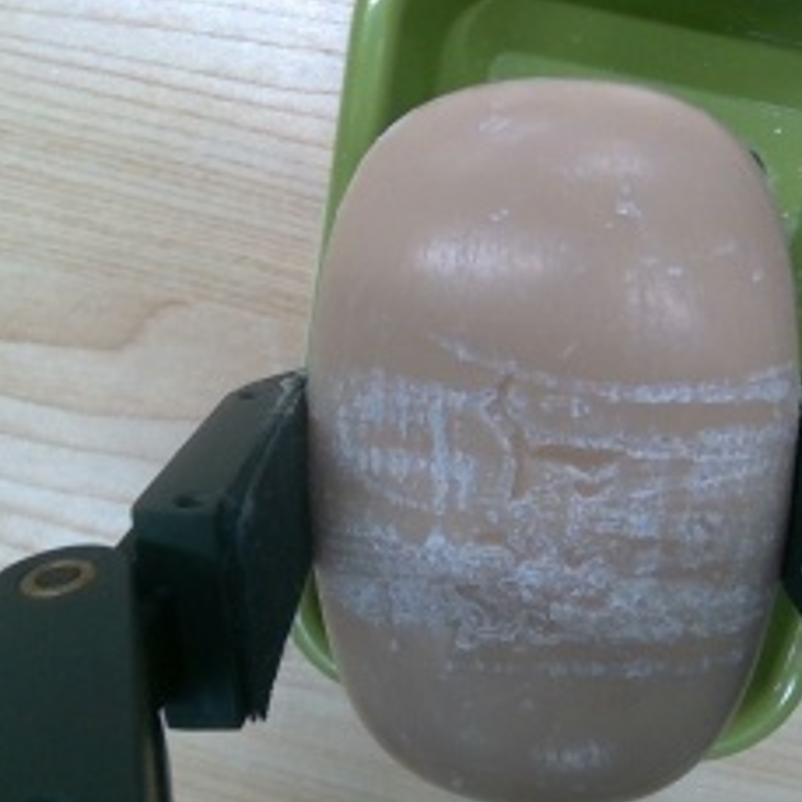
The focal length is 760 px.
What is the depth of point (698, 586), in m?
0.079
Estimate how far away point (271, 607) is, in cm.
7.5
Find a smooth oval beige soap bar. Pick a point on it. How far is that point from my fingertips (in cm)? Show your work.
Where the fingertips would meet: at (552, 446), depth ~ 11.2 cm
Smooth oval beige soap bar: at (551, 348), depth ~ 7.1 cm
Forward = object depth - fingertip depth = 7.1 - 11.2 = -4.1 cm
Right of the fingertips ~ -0.3 cm
Down from the fingertips ~ -1.2 cm
Distance = sqrt(forward**2 + right**2 + down**2) = sqrt((-4.1)**2 + (-0.3)**2 + (-1.2)**2) = 4.3 cm
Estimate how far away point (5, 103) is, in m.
0.144
